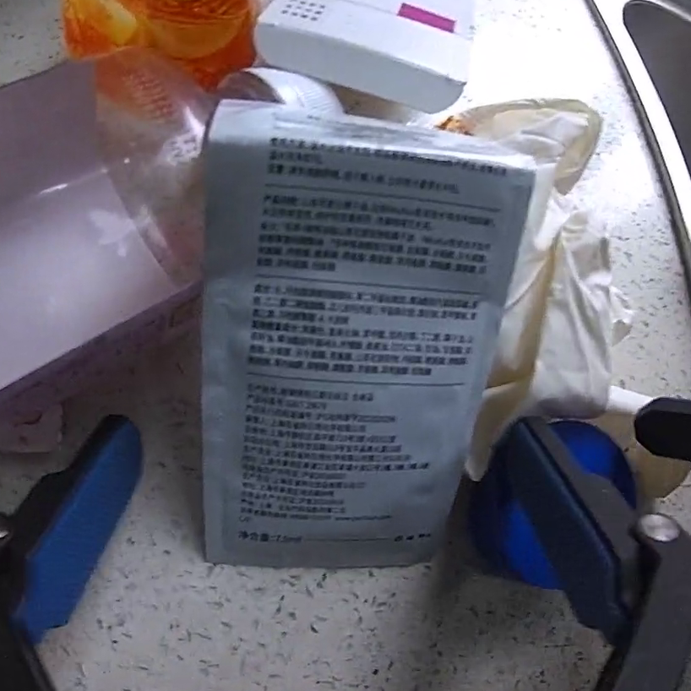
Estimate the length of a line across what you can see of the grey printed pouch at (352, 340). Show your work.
Actual span: about 5.9 cm
Edge pixels: (200, 333), (496, 347)
Span in the image = sqrt((496 - 200)^2 + (347 - 333)^2) = 296 px
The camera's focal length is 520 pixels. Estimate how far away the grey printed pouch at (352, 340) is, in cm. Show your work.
Distance = focal length * actual span / span in the image = 520 * 5.9 / 296 = 10.4 cm
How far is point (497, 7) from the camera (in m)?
0.22
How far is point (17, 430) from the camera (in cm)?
11.1
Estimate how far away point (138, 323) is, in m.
0.09
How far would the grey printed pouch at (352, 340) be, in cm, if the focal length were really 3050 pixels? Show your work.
Distance = focal length * actual span / span in the image = 3050 * 5.9 / 296 = 60.8 cm
